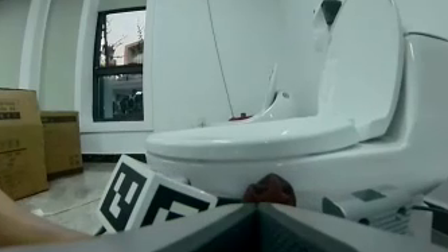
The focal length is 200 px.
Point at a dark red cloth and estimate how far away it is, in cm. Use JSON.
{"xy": [273, 190], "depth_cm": 26.0}
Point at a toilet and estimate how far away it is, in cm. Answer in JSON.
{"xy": [388, 126], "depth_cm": 36.6}
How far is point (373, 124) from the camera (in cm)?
36.0
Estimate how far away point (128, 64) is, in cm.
221.1
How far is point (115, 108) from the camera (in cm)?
217.4
